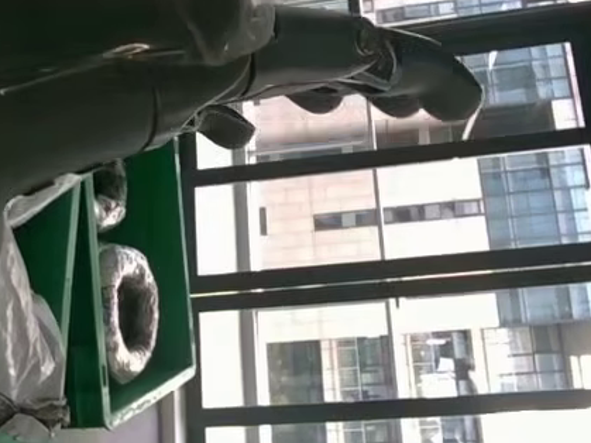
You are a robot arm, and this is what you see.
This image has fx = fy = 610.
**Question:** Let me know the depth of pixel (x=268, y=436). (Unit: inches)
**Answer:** around 109.2 inches

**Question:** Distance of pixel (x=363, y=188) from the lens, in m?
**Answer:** around 2.864 meters

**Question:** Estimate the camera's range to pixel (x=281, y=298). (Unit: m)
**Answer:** around 2.856 meters

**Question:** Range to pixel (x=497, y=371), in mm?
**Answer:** around 2563 millimeters

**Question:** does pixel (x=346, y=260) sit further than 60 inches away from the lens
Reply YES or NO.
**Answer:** YES

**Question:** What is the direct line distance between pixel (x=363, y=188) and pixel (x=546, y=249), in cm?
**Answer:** around 84.0 centimeters

